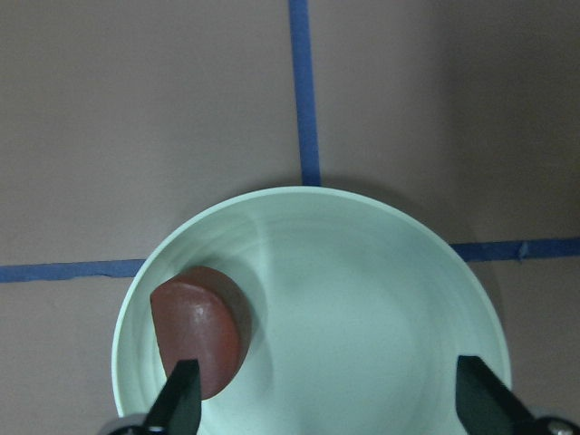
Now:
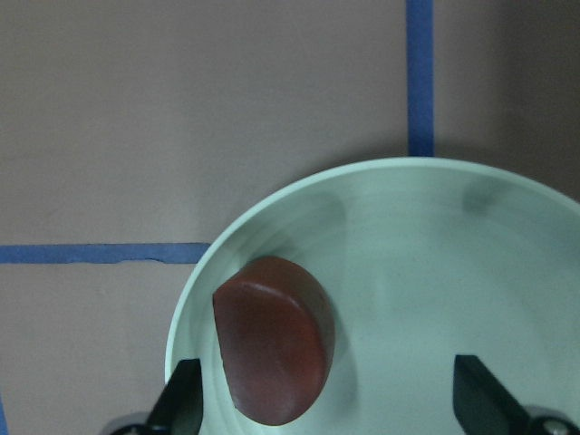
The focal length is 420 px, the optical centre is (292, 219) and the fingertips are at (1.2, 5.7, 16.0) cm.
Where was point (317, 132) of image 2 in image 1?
[233, 168]
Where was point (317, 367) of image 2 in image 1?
[234, 347]
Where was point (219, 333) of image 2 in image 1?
[156, 326]
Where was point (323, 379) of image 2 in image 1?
[241, 358]
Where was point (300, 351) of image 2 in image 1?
[220, 335]
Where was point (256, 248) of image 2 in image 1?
[187, 260]
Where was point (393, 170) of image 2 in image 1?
[289, 196]
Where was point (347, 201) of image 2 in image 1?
[257, 220]
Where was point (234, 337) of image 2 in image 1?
[168, 329]
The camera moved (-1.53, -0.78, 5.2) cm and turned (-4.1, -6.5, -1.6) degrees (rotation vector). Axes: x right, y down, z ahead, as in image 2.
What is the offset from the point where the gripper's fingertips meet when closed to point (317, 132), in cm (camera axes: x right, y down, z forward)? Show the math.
Same point in image 1: (233, 168)
Lens distortion: small
With the camera's turn undone = (233, 168) rotated by (4.1, 6.5, 1.6) degrees = (283, 137)
Disparity in x = 283 - 317 = -34 px
Pixels from centre = 283 - 292 = -9 px
Depth = (focal length · move right - pixels from centre · move ahead) / disparity = (420 · (-1.53) - (-9) · 5.2) / (-34) = (-642.6 - (-46.8)) / (-34) = -595.8 / (-34) = 17.5 cm
Right of the camera = (x - centre x) · depth / focal length = (317 - 292) · 17.5 / 420 = 1.0 cm
Down from the camera = (y - centre y) · depth / focal length = (132 - 219) · 17.5 / 420 = -3.6 cm
Offset = (right, down, depth) - fingertips = (1.0, -3.6, 17.5) - (1.2, 5.7, 16.0) = (-0.2, -9.3, 1.5) cm
If I closed now, would that point be between the fingertips? no
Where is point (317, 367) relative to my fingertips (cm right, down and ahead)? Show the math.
Same point in image 1: (234, 347)
Lens distortion: small
With the camera's turn undone = (234, 347) rotated by (4.1, 6.5, 1.6) degrees = (280, 313)
Disparity in y = 313 - 367 = -54 px
Pixels from centre = 313 - 219 = 94 px
Depth = (focal length · move down - pixels from centre · move ahead) / disparity = (420 · (-0.78) - 94 · 5.2) / (-54) = (-327.6 - 488.8) / (-54) = -816.4 / (-54) = 15.1 cm
Right of the camera = (x - centre x) · depth / focal length = (317 - 292) · 15.1 / 420 = 0.9 cm
Down from the camera = (y - centre y) · depth / focal length = (367 - 219) · 15.1 / 420 = 5.3 cm
Offset = (right, down, depth) - fingertips = (0.9, 5.3, 15.1) - (1.2, 5.7, 16.0) = (-0.3, -0.4, -0.9) cm
If I closed now, would that point be between the fingertips? yes
